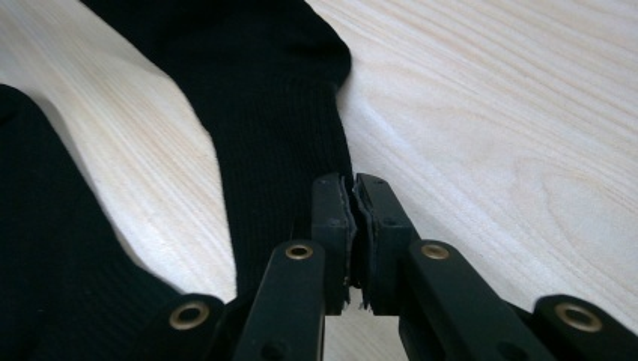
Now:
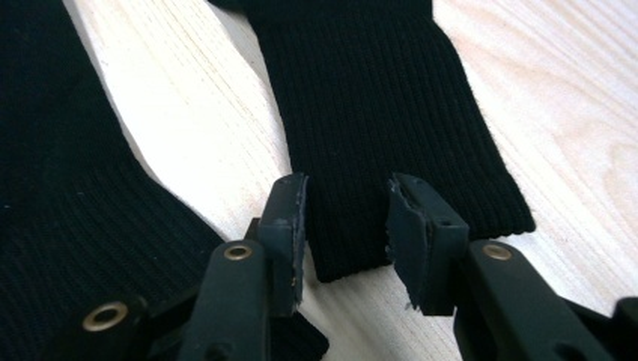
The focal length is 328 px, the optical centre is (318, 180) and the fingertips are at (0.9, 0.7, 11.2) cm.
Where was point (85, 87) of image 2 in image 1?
[85, 205]
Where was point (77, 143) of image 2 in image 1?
[83, 251]
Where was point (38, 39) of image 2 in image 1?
[48, 174]
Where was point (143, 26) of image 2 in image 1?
[122, 143]
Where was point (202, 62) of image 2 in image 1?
[168, 163]
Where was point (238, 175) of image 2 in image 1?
[205, 251]
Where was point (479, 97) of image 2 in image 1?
[392, 142]
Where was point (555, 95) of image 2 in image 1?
[460, 126]
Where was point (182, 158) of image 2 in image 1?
[161, 246]
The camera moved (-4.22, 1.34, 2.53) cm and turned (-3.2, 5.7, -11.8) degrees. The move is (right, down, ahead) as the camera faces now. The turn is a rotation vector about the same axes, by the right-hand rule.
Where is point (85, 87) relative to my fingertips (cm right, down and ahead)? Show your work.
Same point in image 1: (85, 205)
Lens distortion: small
Without the rotation = (85, 205) rotated by (3.2, -5.7, 11.8) degrees = (34, 132)
Disparity in x = 34 - 85 = -51 px
Pixels from centre = 34 - 318 = -284 px
Depth = (focal length · move right - pixels from centre · move ahead) / disparity = (328 · (-4.22) - (-284) · 2.53) / (-51) = (-1384.16 - (-718.52)) / (-51) = -665.64 / (-51) = 13.1 cm
Right of the camera ≈ -9.5 cm
Down from the camera ≈ -3.7 cm
Offset = (right, down, depth) - fingertips = (-9.5, -3.7, 13.1) - (0.9, 0.7, 11.2) = (-10.4, -4.4, 1.9) cm
Would closing now pinch that exact spot? no
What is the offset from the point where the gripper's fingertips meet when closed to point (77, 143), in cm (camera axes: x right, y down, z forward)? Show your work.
Same point in image 1: (83, 251)
Lens distortion: small
Without the rotation = (83, 251) rotated by (3.2, -5.7, 11.8) degrees = (23, 181)
Disparity in x = 23 - 77 = -54 px
Pixels from centre = 23 - 318 = -295 px
Depth = (focal length · move right - pixels from centre · move ahead) / disparity = (328 · (-4.22) - (-295) · 2.53) / (-54) = (-1384.16 - (-746.35)) / (-54) = -637.81 / (-54) = 11.8 cm
Right of the camera = (x - centre x) · depth / focal length = (77 - 318) · 11.8 / 328 = -8.7 cm
Down from the camera = (y - centre y) · depth / focal length = (143 - 180) · 11.8 / 328 = -1.3 cm
Offset = (right, down, depth) - fingertips = (-8.7, -1.3, 11.8) - (0.9, 0.7, 11.2) = (-9.6, -2.0, 0.6) cm
Would closing now pinch that exact spot? no
